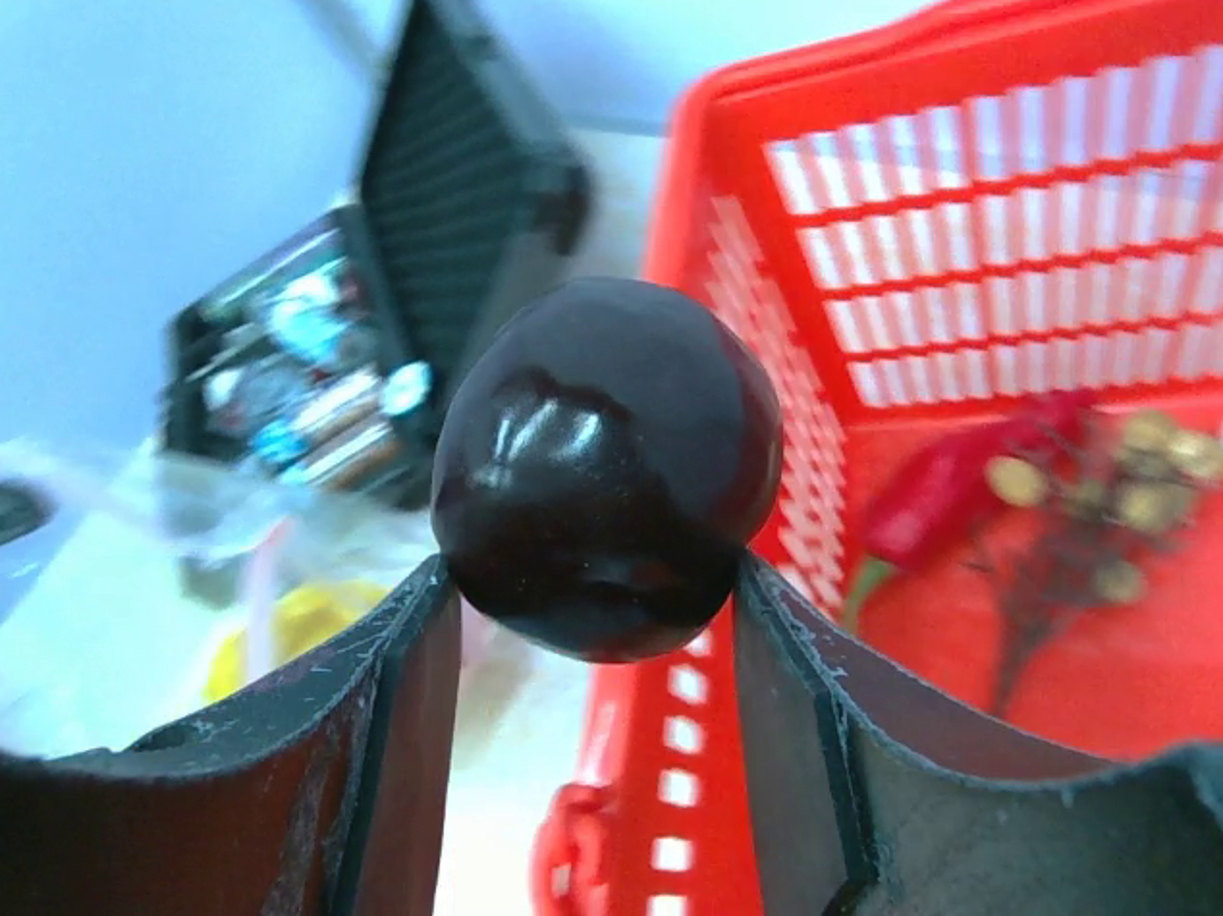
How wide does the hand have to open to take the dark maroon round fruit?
Maybe 2.1 inches.
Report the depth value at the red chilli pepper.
17.0 inches.
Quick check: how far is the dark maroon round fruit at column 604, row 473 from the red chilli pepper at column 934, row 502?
They're about 13.8 inches apart.
